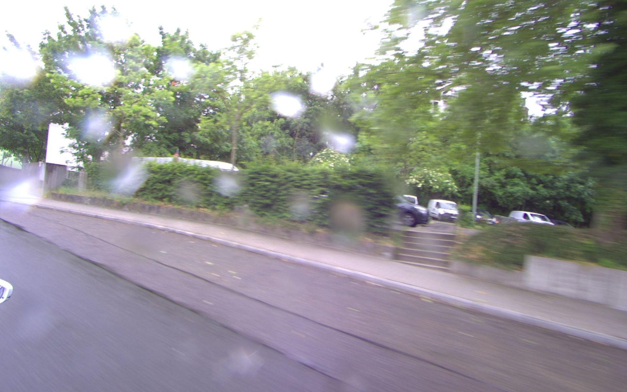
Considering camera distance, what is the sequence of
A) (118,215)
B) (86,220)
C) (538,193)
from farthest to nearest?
(538,193) > (118,215) > (86,220)

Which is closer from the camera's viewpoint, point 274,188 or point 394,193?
point 394,193

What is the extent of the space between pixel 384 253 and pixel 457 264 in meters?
1.89

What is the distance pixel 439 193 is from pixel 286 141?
15.5 m

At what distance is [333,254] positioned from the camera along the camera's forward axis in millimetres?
8817

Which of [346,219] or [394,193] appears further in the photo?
[346,219]

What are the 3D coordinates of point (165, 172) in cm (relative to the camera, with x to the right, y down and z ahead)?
(-641, -134, 1382)

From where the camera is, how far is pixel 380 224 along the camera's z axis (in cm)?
987

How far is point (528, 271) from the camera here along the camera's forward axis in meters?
7.31

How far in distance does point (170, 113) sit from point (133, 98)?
6474 millimetres

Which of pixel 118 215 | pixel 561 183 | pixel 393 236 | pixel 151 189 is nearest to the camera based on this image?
pixel 393 236

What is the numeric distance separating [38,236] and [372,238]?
835 centimetres

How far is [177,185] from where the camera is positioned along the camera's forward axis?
1348 cm

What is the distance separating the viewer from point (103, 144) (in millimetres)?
20946

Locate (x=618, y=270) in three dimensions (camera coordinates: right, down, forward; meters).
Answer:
(6.16, 1.29, 6.53)

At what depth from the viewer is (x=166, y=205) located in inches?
538

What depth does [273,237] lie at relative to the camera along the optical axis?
10615 mm

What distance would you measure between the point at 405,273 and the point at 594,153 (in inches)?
182

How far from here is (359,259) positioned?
28.6 ft

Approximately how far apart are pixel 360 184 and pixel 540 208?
29324 millimetres

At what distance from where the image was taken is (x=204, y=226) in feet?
38.0

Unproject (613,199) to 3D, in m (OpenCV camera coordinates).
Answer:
(6.42, -0.12, 6.93)

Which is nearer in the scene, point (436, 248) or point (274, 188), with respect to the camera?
point (436, 248)
